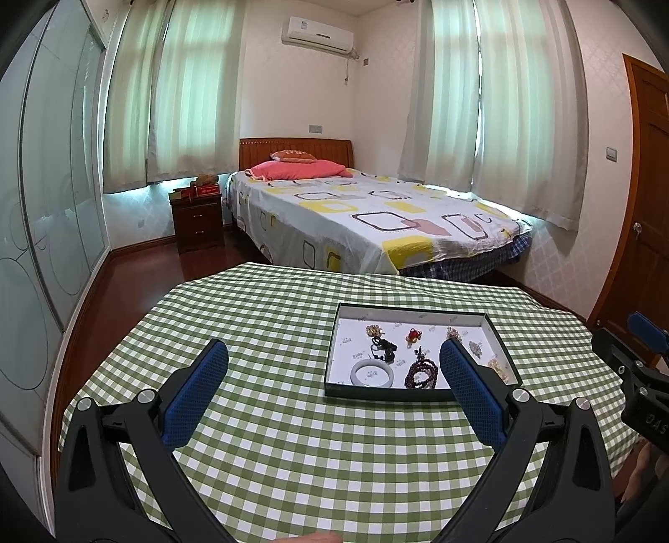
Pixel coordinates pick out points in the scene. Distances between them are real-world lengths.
The spot at 225,109 lies at a distance from the spot at 249,253 of about one hundred forty centimetres.
In this photo, of the spot at 317,116 and the spot at 249,253, the one closer to the camera is the spot at 249,253.
As for the spot at 530,186 and the spot at 393,377, the farther away is the spot at 530,186.
Along the camera's viewing axis, the spot at 225,109 is one hundred ninety centimetres out.
Seen from the camera, the spot at 275,58 lies at a depth of one hundred ninety-nine centimetres.
From where the picture was taken, the spot at 465,271 is about one hundred six centimetres away.
A string stretched from the spot at 317,116 to the spot at 465,271 would measure two hundred forty-five centimetres.
